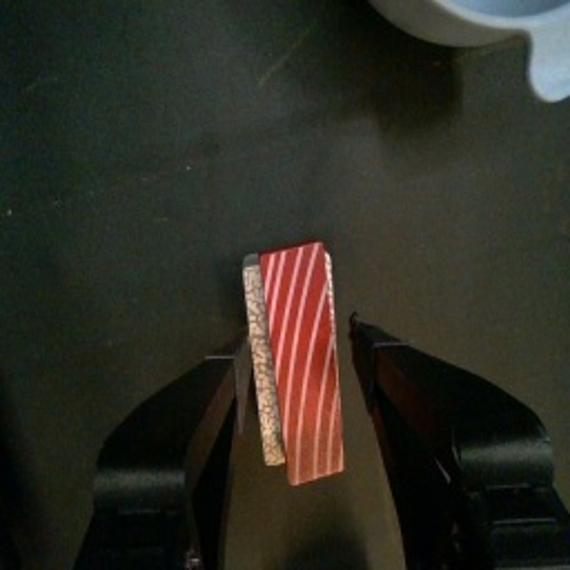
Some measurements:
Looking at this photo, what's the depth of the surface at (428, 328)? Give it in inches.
6.8 in

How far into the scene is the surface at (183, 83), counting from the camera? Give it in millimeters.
148 mm

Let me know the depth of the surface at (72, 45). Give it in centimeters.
14.3 cm

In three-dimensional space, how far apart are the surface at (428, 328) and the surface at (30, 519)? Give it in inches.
8.3 in

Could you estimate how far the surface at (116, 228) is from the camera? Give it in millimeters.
155 mm

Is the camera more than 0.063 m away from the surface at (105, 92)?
yep

